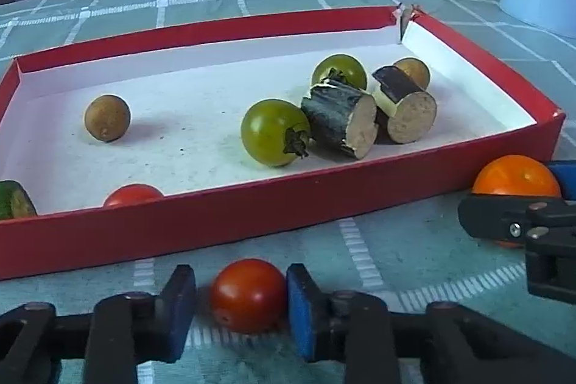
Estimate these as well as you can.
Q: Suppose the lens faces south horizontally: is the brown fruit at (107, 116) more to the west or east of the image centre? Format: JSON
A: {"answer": "east"}
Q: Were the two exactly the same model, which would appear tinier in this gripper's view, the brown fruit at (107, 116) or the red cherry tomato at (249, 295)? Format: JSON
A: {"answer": "the brown fruit"}
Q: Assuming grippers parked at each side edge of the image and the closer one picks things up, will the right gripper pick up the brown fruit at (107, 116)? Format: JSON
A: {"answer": "no"}
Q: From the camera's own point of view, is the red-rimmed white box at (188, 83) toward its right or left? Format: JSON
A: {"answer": "left"}
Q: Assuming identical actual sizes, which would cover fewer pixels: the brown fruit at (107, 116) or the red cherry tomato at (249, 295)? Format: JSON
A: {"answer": "the brown fruit"}
